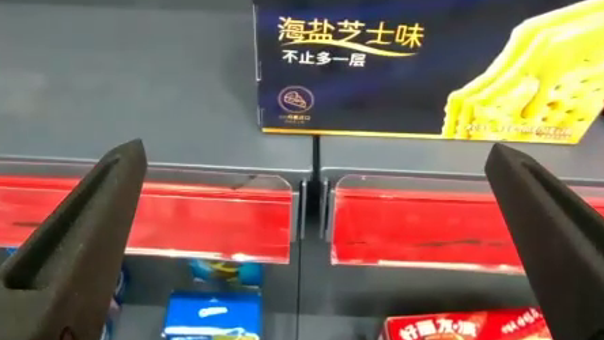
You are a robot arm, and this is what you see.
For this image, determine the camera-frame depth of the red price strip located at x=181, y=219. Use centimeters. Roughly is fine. roughly 22 centimetres
